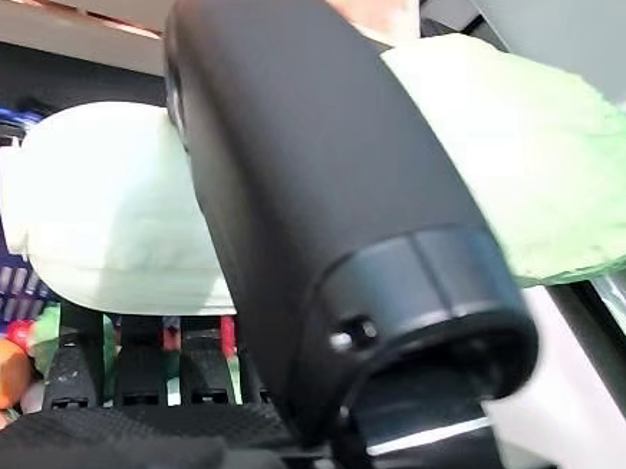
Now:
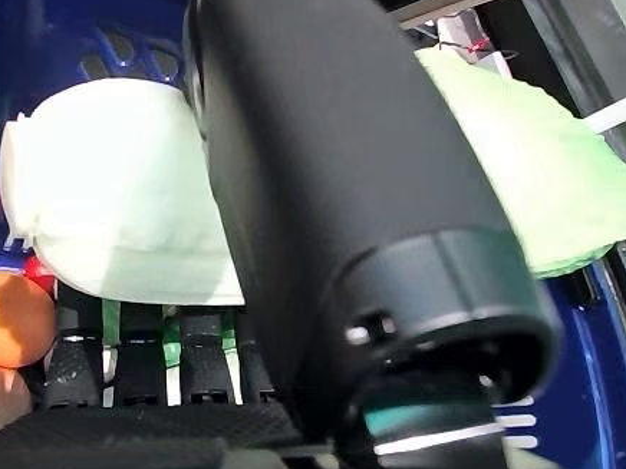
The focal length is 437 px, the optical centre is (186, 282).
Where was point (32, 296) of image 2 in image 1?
[12, 353]
